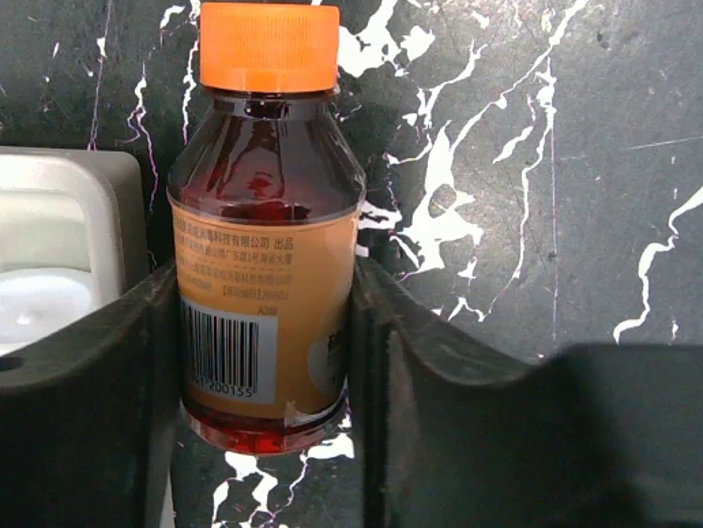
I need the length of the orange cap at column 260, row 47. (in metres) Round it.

about 0.03 m

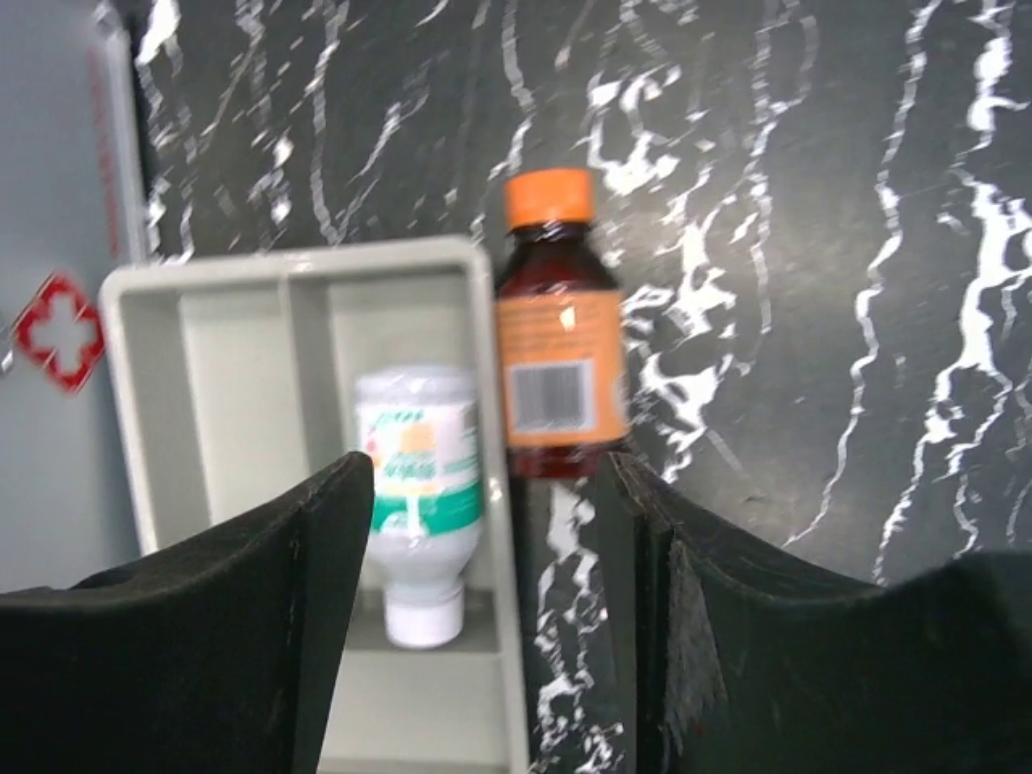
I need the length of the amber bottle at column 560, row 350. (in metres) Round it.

about 0.10 m

